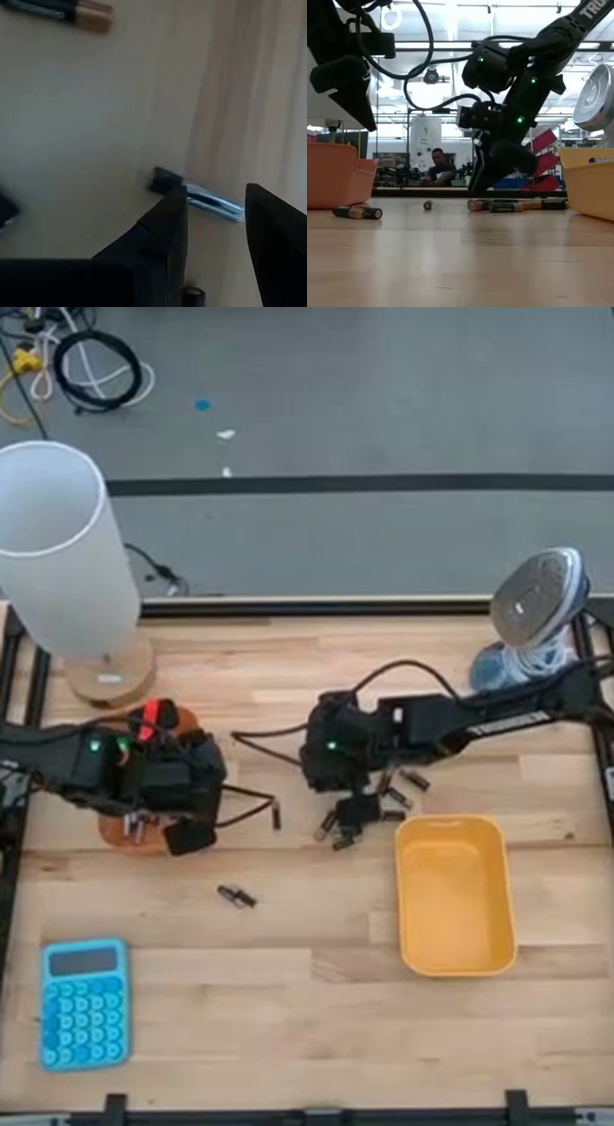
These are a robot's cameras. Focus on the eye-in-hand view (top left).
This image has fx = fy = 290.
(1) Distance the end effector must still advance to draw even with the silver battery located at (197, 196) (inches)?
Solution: The silver battery located at (197, 196): 0.5in.
